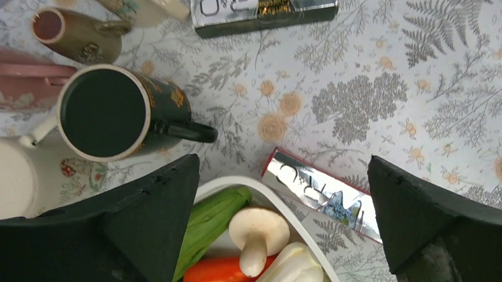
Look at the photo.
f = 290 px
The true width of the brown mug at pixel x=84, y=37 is 58 millimetres.
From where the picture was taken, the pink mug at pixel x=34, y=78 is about 359 millimetres away.
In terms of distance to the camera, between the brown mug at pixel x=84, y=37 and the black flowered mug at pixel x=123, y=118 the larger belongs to the brown mug.
